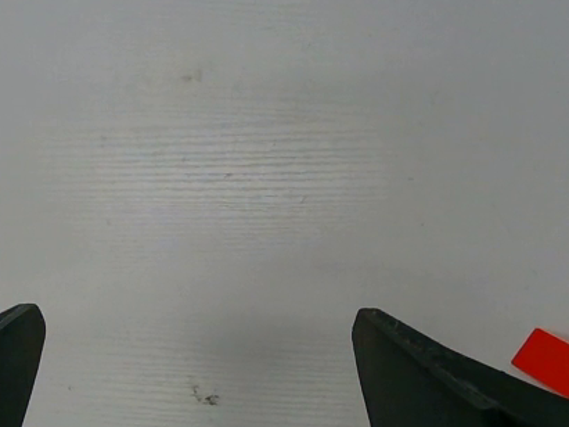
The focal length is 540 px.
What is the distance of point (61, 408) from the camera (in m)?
0.30

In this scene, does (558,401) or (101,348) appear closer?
(558,401)

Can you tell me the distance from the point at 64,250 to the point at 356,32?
0.21 m

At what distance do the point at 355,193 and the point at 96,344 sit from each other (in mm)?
173

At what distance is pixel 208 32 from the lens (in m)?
0.31

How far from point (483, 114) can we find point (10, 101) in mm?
272

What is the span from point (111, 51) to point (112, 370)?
7.31 inches

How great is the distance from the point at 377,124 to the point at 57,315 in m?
0.21

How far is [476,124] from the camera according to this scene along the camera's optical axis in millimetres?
320

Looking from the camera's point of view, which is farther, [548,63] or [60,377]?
[548,63]

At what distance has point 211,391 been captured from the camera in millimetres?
305

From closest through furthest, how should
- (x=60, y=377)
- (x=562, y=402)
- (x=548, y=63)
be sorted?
1. (x=562, y=402)
2. (x=60, y=377)
3. (x=548, y=63)

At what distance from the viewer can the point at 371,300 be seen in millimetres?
312

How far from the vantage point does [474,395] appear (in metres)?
0.09

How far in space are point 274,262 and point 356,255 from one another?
46mm

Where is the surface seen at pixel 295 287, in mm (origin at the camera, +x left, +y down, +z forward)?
(-6, 42, 310)

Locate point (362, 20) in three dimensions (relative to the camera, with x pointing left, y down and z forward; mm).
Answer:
(-42, -108, 320)

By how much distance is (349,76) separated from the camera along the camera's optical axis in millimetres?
318

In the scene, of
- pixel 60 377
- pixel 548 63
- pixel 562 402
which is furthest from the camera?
pixel 548 63

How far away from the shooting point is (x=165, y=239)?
307mm

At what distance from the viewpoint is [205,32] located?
0.31 m

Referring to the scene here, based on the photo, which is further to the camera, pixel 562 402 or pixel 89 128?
pixel 89 128

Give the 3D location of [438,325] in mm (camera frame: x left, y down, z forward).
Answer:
(-86, 63, 314)
